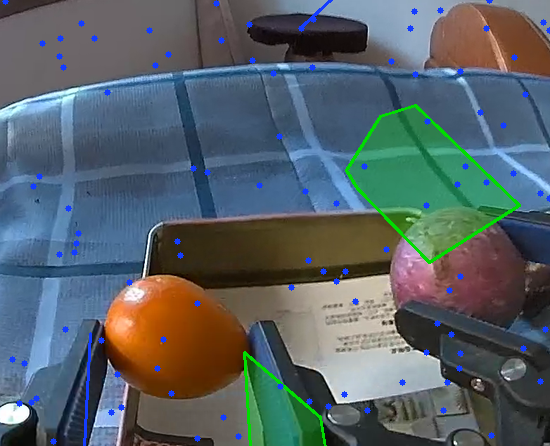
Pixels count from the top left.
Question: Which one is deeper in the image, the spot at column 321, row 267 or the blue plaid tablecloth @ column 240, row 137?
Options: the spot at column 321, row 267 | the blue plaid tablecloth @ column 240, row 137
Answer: the blue plaid tablecloth @ column 240, row 137

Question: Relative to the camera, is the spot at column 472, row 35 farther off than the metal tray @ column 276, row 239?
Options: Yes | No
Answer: Yes

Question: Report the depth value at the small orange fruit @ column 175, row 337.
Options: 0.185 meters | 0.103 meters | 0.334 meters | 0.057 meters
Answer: 0.103 meters

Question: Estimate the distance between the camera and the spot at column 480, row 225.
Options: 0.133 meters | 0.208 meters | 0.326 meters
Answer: 0.133 meters

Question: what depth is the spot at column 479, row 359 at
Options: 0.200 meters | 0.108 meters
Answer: 0.108 meters

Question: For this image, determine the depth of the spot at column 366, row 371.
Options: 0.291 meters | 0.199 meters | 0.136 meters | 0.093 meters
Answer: 0.199 meters

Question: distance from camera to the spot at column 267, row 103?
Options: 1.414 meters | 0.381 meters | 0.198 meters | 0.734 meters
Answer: 0.381 meters

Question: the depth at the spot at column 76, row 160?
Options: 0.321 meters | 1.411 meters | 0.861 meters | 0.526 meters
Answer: 0.321 meters

